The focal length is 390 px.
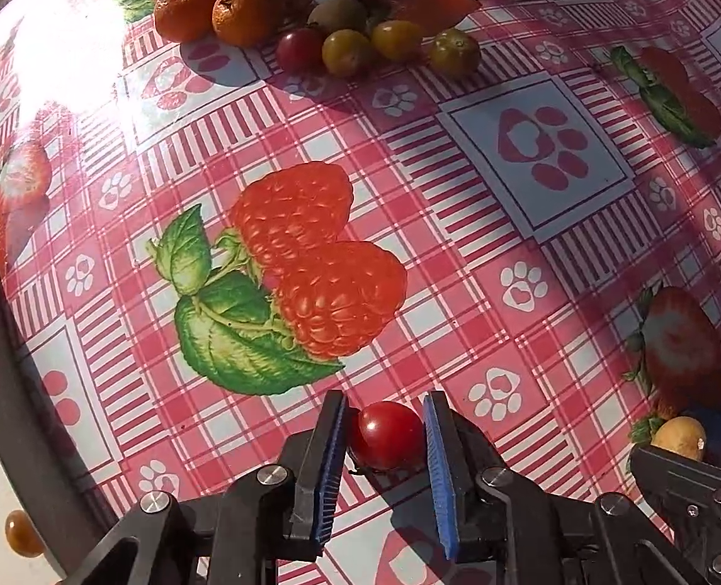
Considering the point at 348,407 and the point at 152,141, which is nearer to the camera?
the point at 348,407

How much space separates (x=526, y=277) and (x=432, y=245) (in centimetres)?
3.6

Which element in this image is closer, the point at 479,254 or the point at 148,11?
the point at 479,254

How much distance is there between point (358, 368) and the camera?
5.00 inches

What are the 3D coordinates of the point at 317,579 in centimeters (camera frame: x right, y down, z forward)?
(-1.7, 10.2, 11.1)

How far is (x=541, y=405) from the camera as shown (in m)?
0.12

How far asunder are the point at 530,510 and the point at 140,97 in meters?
0.22

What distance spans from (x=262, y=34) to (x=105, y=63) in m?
0.11

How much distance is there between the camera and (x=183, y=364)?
12.8 cm

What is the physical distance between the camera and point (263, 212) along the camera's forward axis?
139mm

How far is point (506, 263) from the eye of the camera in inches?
5.22

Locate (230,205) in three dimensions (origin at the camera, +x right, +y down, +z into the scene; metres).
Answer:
(-0.050, -0.033, 0.140)

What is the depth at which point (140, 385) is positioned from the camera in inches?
4.97

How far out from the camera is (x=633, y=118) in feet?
0.49

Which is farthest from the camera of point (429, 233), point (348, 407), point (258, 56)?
point (258, 56)

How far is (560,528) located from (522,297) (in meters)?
0.09

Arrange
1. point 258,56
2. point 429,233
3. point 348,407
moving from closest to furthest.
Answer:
point 348,407 → point 429,233 → point 258,56

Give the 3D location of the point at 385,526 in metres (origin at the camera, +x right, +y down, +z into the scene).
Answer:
(0.007, 0.080, 0.115)

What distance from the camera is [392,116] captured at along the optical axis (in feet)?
0.48

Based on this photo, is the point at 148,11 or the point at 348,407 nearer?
the point at 348,407

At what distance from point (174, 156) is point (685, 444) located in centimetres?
23.3

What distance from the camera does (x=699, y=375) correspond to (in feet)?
0.40

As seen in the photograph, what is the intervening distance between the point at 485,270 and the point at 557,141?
0.236 feet
